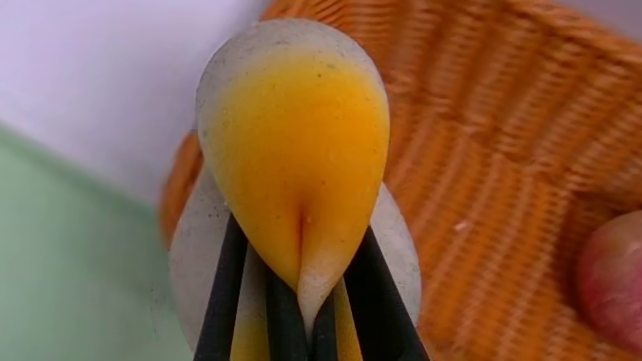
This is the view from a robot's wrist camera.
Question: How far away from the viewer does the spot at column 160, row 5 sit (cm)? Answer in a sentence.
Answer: From the lens, the spot at column 160, row 5 is about 36.6 centimetres away.

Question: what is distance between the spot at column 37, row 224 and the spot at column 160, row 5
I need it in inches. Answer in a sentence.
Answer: Taking depth into account, the spot at column 37, row 224 and the spot at column 160, row 5 are 6.0 inches apart.

